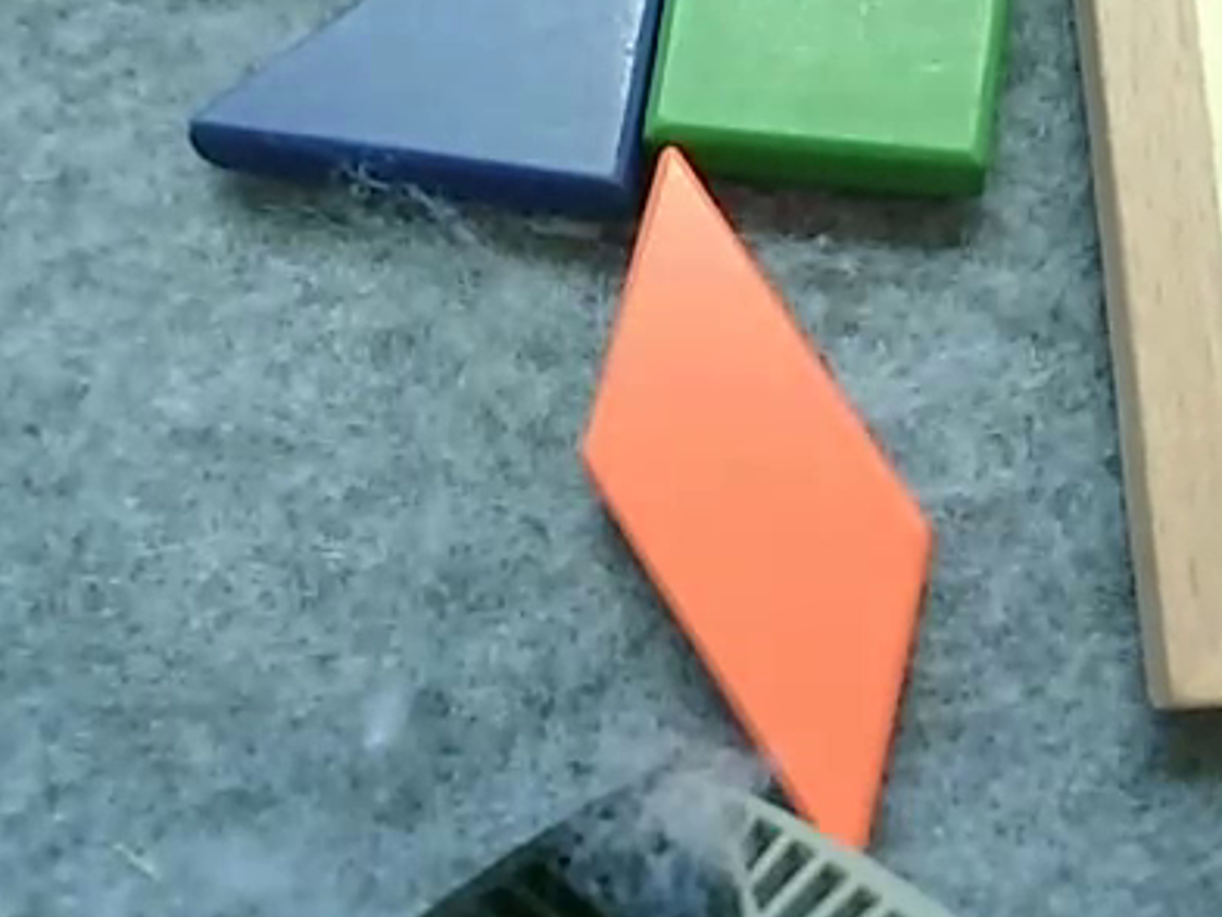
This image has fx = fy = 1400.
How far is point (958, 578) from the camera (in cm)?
13.9
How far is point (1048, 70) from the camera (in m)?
0.147
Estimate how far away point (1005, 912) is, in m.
0.134
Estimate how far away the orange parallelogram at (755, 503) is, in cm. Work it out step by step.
Physical span ≈ 2.4 cm
Edge pixels: (649, 569), (869, 433)
Apparent span = sqrt((869 - 649)^2 + (569 - 433)^2) = 259 px
Distance = focal length * physical span / apparent span = 1400 * 2.4 / 259 = 13.0 cm
